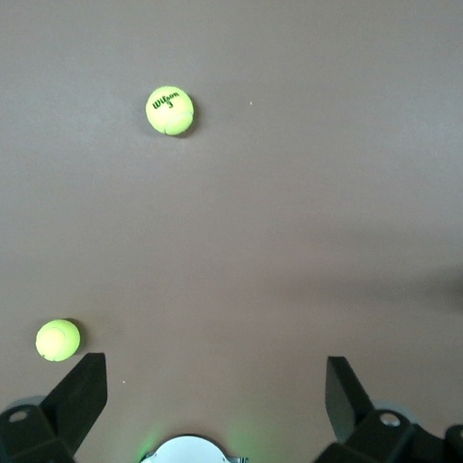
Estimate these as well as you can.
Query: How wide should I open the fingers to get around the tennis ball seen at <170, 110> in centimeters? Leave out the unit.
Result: 6.8
